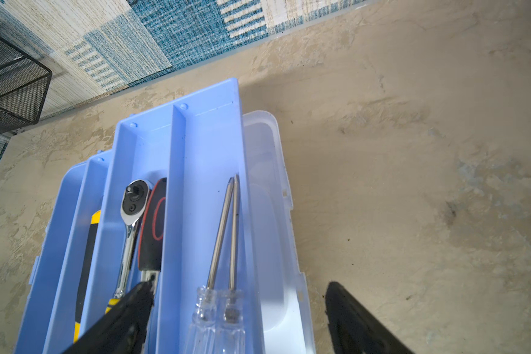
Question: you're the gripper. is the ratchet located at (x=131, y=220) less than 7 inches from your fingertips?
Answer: Yes.

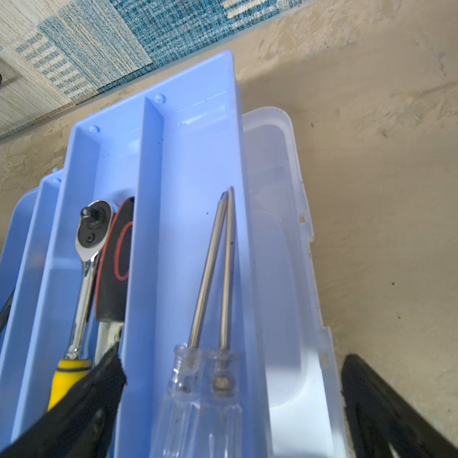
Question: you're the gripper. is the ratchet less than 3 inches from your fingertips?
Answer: No.

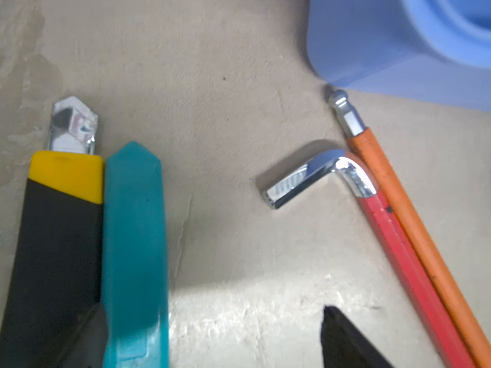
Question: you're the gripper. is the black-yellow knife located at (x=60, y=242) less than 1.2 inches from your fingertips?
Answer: No.

